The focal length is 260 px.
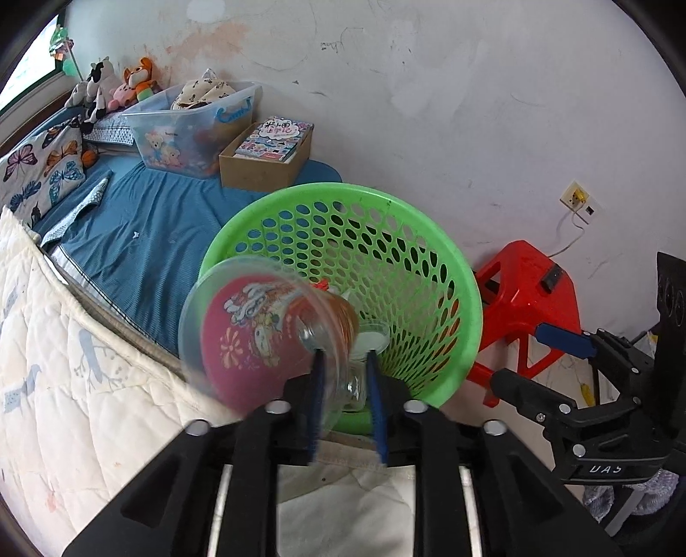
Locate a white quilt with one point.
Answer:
(64, 385)

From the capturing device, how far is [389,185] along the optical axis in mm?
822

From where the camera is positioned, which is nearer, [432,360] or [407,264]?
[432,360]

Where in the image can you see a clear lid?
(262, 338)

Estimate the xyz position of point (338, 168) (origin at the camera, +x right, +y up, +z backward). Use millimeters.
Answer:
(-12, 421, -830)

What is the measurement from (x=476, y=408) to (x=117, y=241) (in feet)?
4.00

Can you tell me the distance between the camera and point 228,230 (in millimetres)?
234

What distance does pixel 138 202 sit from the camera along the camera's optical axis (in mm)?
588

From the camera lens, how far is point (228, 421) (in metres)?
0.12

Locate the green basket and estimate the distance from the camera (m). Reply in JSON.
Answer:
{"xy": [454, 274], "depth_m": 0.271}

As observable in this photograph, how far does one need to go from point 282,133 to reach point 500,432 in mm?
860

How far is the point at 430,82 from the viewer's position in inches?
20.25

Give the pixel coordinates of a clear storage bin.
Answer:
(192, 124)

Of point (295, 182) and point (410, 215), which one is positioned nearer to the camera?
point (410, 215)

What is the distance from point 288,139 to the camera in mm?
682

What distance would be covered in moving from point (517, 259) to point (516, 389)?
633mm

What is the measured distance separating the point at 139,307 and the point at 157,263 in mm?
117

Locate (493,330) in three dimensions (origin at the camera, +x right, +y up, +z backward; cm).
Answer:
(40.0, -10.4, -61.2)

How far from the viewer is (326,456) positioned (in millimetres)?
120

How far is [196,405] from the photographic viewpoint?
0.394 ft

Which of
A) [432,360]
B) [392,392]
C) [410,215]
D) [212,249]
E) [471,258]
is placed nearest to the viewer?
[392,392]
